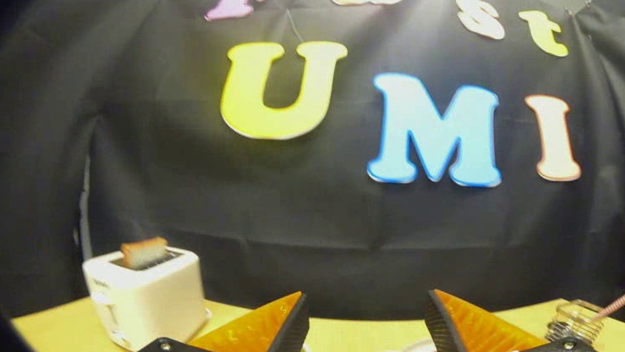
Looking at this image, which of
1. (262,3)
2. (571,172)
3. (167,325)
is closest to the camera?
(167,325)

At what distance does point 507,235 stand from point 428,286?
24.7 centimetres

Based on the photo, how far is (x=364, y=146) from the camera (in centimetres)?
58.8

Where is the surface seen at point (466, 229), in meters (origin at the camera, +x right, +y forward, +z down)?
(0.344, 0.547, 0.140)

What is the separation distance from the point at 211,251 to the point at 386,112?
21.34 inches

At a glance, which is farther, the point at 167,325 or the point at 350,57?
the point at 350,57

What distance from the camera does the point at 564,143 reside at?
0.553m

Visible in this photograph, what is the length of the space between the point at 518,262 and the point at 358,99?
2.026ft

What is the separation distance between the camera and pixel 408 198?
567mm

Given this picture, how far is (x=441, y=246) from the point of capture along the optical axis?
0.547 metres

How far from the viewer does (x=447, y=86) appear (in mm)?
597

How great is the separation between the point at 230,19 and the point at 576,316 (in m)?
1.167

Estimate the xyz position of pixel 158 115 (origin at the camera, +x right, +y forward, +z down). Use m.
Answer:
(-0.419, 0.644, -0.183)

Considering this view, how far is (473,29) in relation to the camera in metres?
0.629

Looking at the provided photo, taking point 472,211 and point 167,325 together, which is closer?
point 167,325

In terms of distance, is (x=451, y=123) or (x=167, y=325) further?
(x=451, y=123)

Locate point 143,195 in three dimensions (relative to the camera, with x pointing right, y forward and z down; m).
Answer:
(-0.448, 0.627, 0.050)

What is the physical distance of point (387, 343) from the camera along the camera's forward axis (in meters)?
0.390

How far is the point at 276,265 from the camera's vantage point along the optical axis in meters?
0.577

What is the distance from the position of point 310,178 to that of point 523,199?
52.7cm

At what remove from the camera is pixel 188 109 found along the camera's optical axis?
25.07 inches

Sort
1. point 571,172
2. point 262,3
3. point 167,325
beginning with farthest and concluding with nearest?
point 262,3 → point 571,172 → point 167,325

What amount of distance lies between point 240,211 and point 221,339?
1.715 feet
